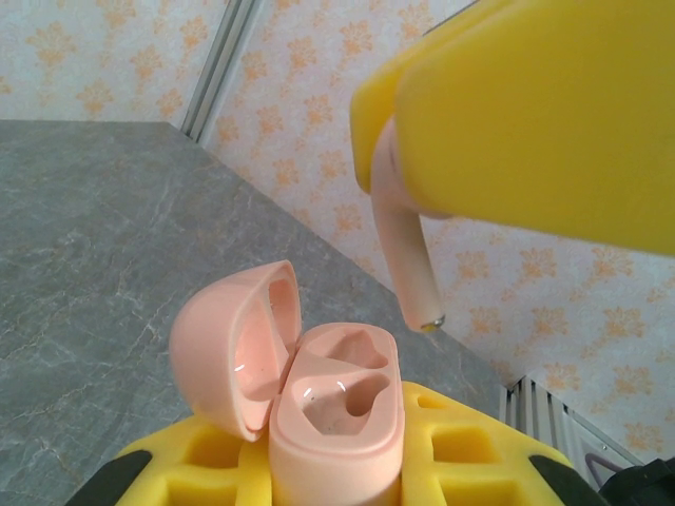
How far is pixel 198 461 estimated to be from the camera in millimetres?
66

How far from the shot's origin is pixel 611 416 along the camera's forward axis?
0.636m

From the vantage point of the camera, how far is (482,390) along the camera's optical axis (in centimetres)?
56.8

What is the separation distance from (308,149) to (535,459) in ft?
2.281

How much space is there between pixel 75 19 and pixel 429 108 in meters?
0.621

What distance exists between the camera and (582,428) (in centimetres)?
62.2

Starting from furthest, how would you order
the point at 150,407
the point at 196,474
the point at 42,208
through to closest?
the point at 42,208 > the point at 150,407 > the point at 196,474

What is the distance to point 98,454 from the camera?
0.873 feet

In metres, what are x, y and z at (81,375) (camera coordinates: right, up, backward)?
(-0.184, -0.089, -0.301)

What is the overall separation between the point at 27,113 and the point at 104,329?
35.9 centimetres

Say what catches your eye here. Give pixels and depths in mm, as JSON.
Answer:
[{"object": "lid", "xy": [234, 342], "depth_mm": 59}, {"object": "pink charging case", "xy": [335, 412], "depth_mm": 69}, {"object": "pink earbud", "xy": [406, 248], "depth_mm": 59}]

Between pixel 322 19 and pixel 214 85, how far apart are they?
8.75 inches

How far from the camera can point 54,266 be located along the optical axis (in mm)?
365

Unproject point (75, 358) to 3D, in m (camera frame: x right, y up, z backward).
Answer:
(-0.193, -0.079, -0.309)

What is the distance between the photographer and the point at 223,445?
6.8 centimetres

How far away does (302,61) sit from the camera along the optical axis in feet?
2.241

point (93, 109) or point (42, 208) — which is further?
point (93, 109)

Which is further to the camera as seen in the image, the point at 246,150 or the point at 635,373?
the point at 246,150
